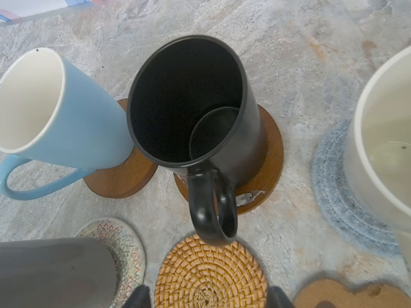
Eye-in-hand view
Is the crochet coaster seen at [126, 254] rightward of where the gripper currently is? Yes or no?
No.
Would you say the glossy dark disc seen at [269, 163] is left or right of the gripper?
Right.
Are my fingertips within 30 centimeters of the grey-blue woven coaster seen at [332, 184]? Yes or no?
Yes.
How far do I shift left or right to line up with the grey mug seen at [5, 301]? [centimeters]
11.7 centimeters left.
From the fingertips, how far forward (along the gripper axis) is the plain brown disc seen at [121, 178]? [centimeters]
About 17.3 centimeters.
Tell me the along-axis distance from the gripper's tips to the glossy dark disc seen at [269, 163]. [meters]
About 0.132 meters.
